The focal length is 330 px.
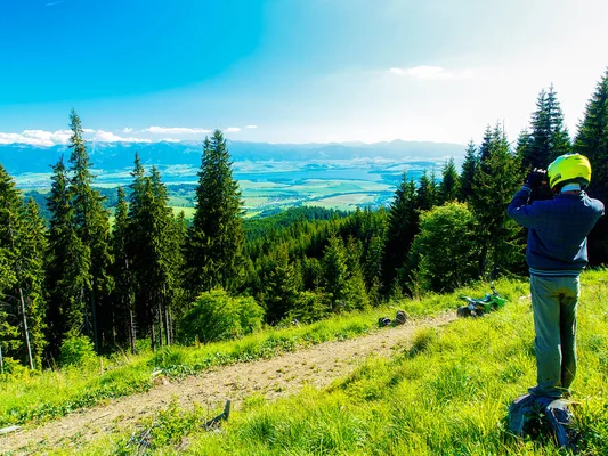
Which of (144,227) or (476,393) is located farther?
(144,227)

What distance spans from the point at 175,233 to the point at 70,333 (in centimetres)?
1139

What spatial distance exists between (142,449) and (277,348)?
5.03 metres

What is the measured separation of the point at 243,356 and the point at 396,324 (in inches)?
188

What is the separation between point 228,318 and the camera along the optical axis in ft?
69.0

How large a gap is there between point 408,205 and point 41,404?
4314 centimetres

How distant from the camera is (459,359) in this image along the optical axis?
5.35 meters

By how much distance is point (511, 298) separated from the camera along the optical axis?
1085 cm

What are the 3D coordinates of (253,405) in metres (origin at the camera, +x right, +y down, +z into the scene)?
(-0.95, 3.39, 6.43)

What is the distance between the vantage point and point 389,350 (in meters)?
8.23

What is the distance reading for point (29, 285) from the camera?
25.5 metres

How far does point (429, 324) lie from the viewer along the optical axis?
998 cm

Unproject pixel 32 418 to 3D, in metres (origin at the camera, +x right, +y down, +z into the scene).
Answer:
(-5.66, 3.99, 7.21)

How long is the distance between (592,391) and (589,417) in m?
0.72

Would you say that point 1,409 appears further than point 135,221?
No

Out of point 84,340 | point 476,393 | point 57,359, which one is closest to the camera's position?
point 476,393

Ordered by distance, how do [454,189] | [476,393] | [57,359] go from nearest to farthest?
[476,393], [57,359], [454,189]

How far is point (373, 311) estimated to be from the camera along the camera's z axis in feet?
39.8

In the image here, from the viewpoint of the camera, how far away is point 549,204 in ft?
10.3

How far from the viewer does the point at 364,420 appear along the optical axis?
3.98m

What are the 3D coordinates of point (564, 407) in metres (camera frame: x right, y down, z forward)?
(2.23, 1.54, 2.77)

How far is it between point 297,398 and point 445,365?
101 inches

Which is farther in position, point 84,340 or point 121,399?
point 84,340
